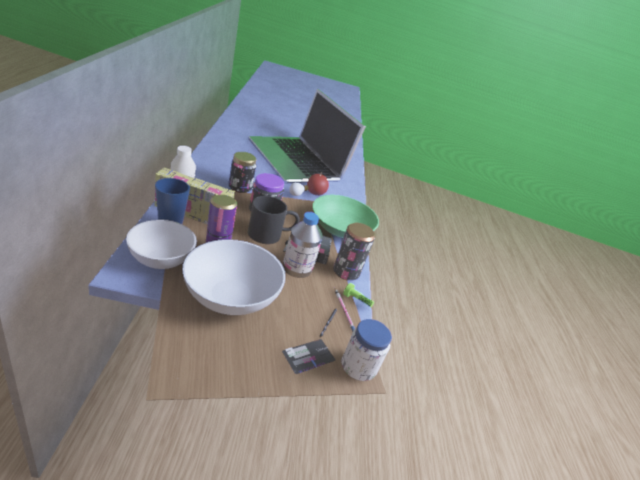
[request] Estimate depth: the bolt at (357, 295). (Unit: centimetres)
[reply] ~91.9 cm
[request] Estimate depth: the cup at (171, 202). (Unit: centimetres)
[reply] ~90.8 cm
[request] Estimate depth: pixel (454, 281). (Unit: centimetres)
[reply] ~245.1 cm
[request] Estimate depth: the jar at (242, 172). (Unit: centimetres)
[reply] ~113.4 cm
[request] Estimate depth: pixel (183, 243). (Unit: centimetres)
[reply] ~91.7 cm
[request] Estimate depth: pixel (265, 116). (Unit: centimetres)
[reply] ~168.7 cm
